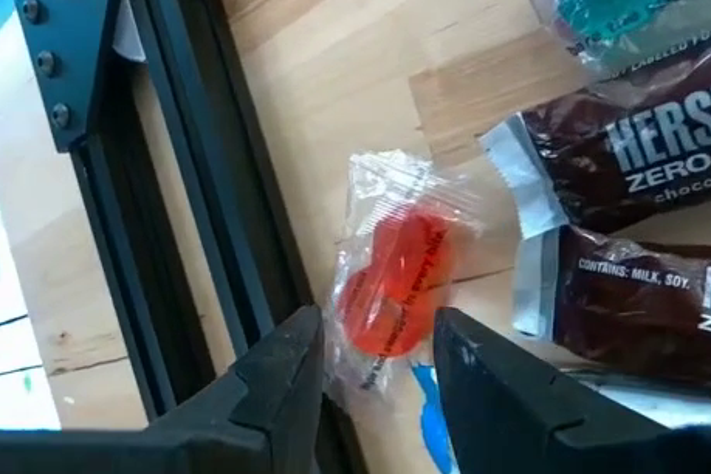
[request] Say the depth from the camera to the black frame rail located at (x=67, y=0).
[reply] 6.7 inches
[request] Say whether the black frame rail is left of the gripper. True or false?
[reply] True
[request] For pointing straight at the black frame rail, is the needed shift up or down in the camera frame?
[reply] Up
